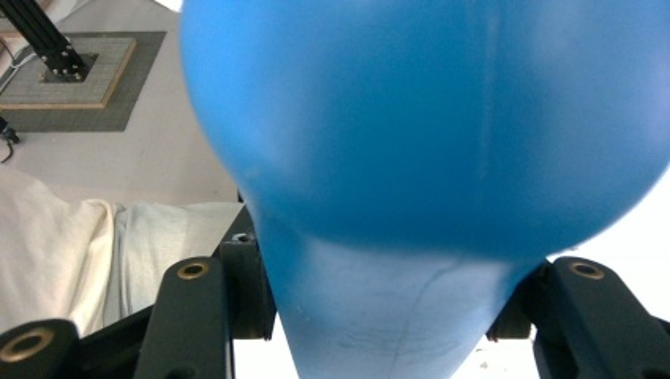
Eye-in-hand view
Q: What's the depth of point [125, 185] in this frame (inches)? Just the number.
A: 42.1
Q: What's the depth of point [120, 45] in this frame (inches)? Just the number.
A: 55.1
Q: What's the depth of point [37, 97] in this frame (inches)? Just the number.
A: 49.7
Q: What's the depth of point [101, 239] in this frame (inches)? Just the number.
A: 16.0
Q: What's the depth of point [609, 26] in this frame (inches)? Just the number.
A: 1.5
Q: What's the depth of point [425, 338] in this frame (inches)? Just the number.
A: 2.8
